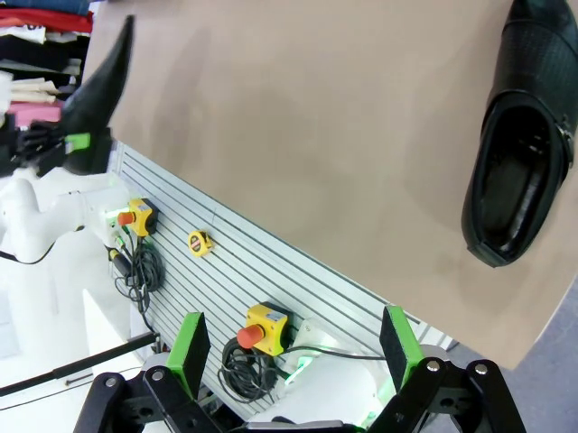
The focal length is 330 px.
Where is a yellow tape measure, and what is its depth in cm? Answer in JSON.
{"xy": [200, 241], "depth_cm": 72.5}
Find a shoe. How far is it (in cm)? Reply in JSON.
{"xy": [526, 142], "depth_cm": 22.9}
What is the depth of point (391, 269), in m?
0.349
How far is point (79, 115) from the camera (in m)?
0.402
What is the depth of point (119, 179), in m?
0.943
